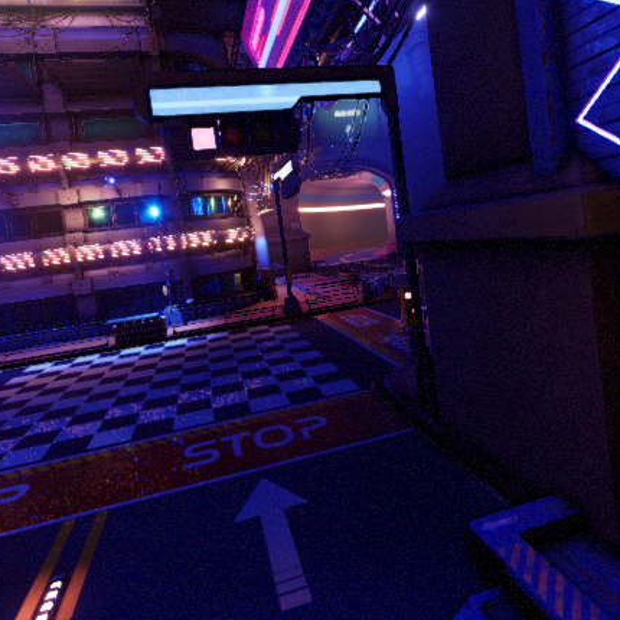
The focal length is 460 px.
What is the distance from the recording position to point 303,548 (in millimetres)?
6483

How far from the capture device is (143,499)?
832 cm

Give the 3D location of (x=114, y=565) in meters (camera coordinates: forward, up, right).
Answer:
(6.75, -3.33, -2.58)

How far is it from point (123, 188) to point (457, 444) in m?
22.2

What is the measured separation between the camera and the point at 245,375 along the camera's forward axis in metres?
14.6

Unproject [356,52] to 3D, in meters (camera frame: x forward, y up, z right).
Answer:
(16.92, 10.17, 1.86)

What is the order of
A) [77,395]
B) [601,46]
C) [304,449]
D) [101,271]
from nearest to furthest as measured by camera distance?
[601,46] → [304,449] → [77,395] → [101,271]

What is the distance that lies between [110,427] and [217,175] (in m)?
17.8

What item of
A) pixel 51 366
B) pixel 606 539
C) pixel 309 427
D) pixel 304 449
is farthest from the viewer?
pixel 51 366

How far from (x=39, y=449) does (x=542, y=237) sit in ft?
37.3

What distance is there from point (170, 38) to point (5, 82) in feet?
27.4

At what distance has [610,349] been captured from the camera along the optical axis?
4846mm

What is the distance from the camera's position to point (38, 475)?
9.86 metres

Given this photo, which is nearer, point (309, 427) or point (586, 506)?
point (586, 506)

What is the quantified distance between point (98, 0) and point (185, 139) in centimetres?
1983

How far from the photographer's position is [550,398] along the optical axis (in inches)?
227

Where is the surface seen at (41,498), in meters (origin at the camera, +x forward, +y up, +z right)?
(8.90, -3.25, -4.76)

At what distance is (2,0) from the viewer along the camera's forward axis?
68.4 ft

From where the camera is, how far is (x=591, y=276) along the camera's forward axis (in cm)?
472

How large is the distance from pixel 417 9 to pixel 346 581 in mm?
12603

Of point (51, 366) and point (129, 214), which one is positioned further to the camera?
point (129, 214)

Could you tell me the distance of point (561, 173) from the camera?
195 inches

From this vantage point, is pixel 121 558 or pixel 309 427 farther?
pixel 309 427
